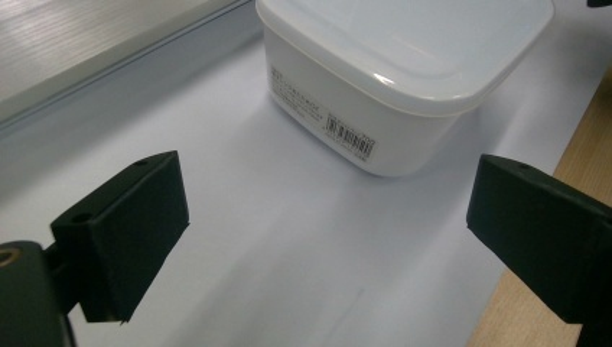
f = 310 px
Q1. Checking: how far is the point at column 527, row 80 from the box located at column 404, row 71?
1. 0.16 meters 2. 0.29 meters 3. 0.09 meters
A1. 1. 0.16 meters

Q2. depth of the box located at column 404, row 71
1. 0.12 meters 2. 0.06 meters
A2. 1. 0.12 meters

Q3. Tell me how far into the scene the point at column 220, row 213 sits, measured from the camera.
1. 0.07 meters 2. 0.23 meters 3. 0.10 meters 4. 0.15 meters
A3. 4. 0.15 meters

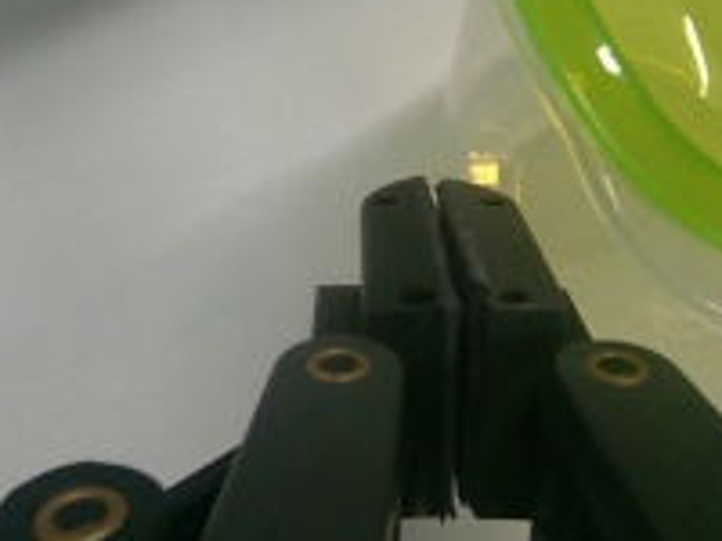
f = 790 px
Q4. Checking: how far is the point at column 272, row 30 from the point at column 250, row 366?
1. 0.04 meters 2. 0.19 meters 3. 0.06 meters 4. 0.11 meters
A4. 3. 0.06 meters

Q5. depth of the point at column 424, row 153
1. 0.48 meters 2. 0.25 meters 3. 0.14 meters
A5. 3. 0.14 meters

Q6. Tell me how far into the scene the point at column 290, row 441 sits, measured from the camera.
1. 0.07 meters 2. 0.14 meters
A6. 1. 0.07 meters

